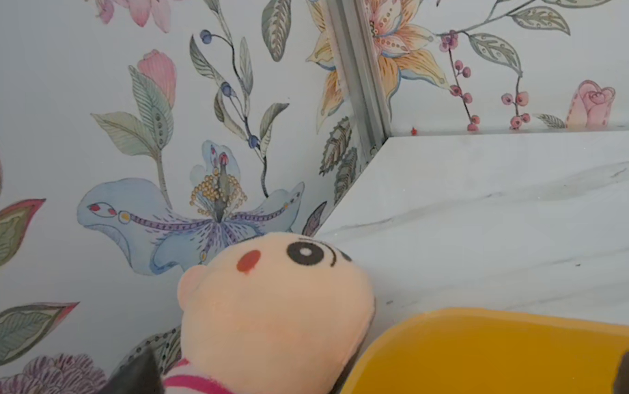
From this vantage point, how far off is pixel [160, 71], in millimeters?
approximately 382 mm
Which is closer: pixel [387, 136], pixel [71, 12]?
pixel [71, 12]
Which sits closer to the camera, pixel [35, 350] or pixel [498, 321], in this frame?
pixel [498, 321]
How do pixel [339, 74] and pixel [82, 323] compare, which is closer to the camera?
pixel [82, 323]
how far pixel [339, 74] from pixel [387, 136]
Answer in millimeters.
approximately 111 mm
I need the actual distance from pixel [82, 323] to pixel [498, 321], not the on-screen one. Answer in millimeters.
approximately 273 mm
